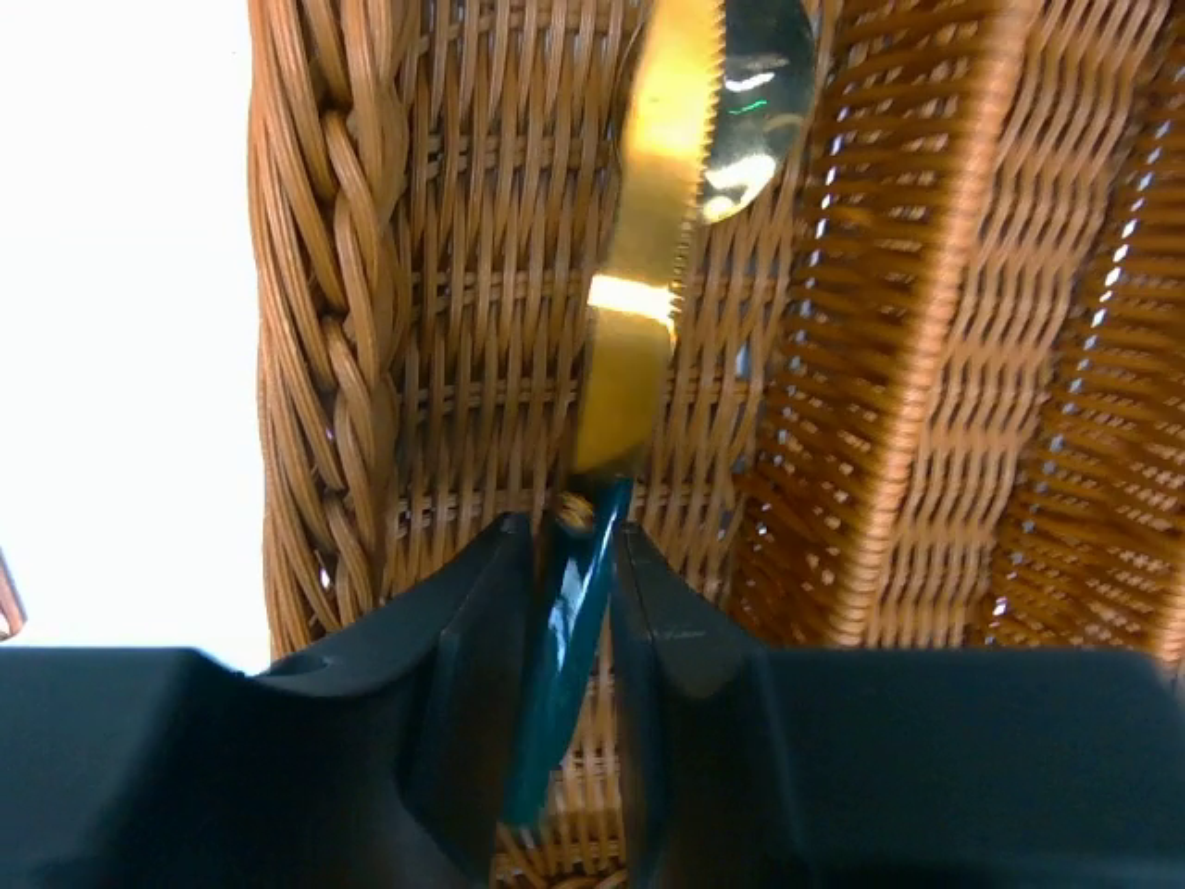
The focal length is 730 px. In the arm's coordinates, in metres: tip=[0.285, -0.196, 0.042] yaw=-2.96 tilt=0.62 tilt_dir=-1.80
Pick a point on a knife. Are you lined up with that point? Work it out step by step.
Knife: pixel (639, 278)
Going straight down, the gripper lands at: (562, 532)
Gap right in the image ≈ 0.012 m
Gap up in the image ≈ 0.052 m
Image right, in the arm's axes = (cos(yaw), sin(yaw)) = (cos(-2.96), sin(-2.96)) = (-0.984, -0.181)
Image up, in the arm's axes = (-sin(yaw), cos(yaw)) = (0.181, -0.984)
Move = gap right × image right + gap up × image up = 0.012 × (-0.984, -0.181) + 0.052 × (0.181, -0.984) = (-0.002, -0.053) m
Goal = tip + move = (0.285, -0.196) + (-0.002, -0.053) = (0.283, -0.249) m
Length of the move = √((-0.002)² + (-0.053)²) = 0.053 m
Lined up (within 0.02 m)? 0.053 ≥ 0.02, so no
